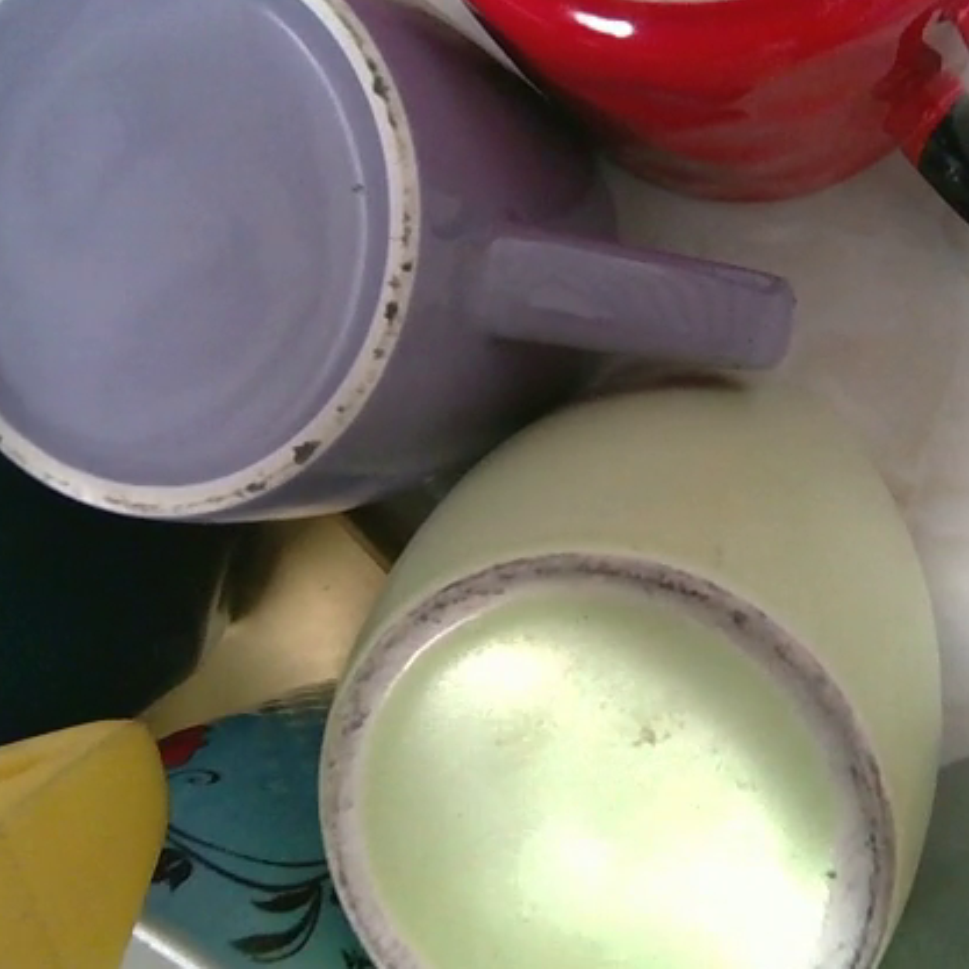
If I crop a thin strip at a time from the right side, which of the red mug at x=733, y=10 or the purple mug at x=254, y=249 stays in the picture longer?
Answer:
the purple mug
From the camera's view, if the gripper moved a little rightward, would the space between it and the purple mug at x=254, y=249 get smaller or larger?
Answer:
larger
